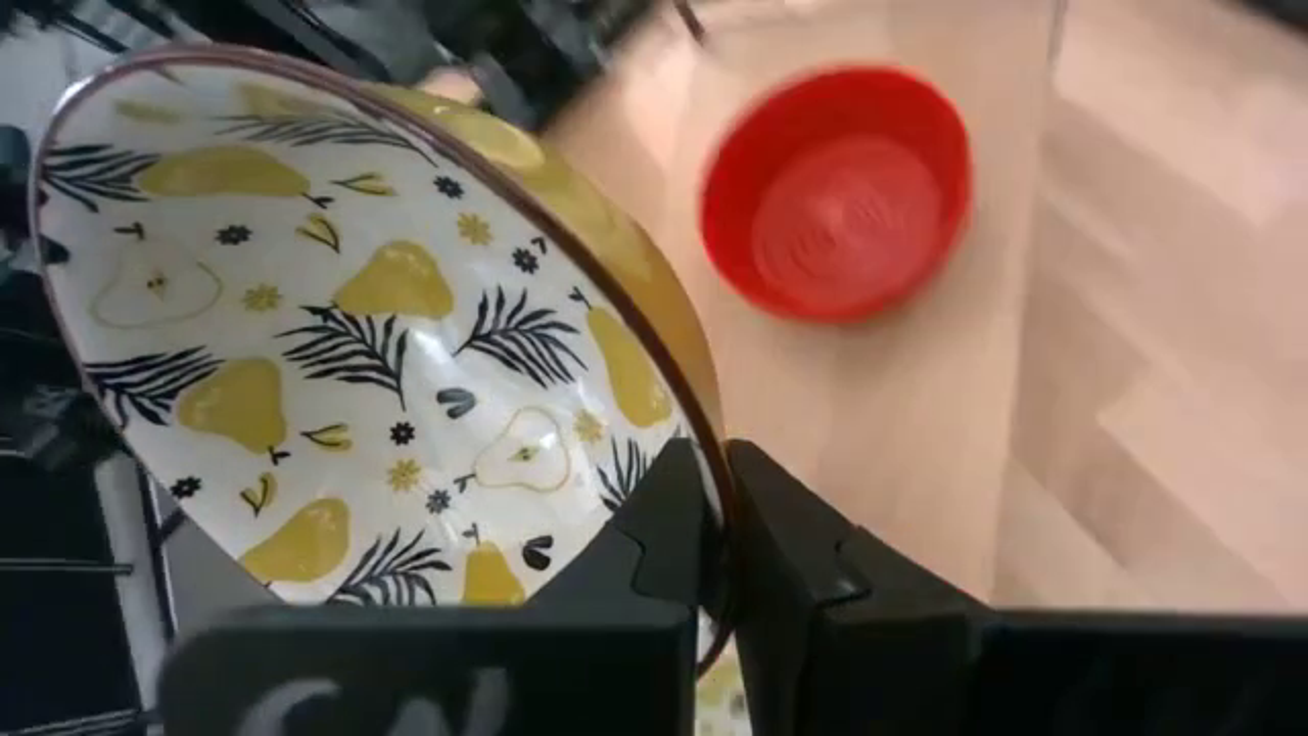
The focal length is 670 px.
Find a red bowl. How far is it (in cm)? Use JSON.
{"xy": [838, 187], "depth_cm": 33.7}
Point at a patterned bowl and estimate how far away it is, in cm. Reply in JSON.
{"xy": [383, 330], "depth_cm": 15.3}
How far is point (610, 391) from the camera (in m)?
0.14
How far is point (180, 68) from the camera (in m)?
0.10
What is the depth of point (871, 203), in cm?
32.7
